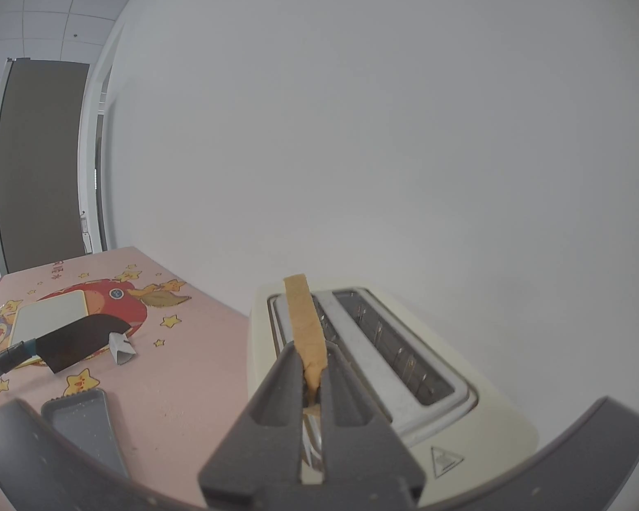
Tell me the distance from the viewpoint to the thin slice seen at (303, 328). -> 8.9 cm
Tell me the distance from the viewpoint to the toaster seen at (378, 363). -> 11.7 cm
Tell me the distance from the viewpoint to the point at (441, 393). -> 9.4 cm
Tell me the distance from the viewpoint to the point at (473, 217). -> 19.1 cm
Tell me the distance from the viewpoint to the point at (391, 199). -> 22.6 cm
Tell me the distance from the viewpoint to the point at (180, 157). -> 41.0 cm
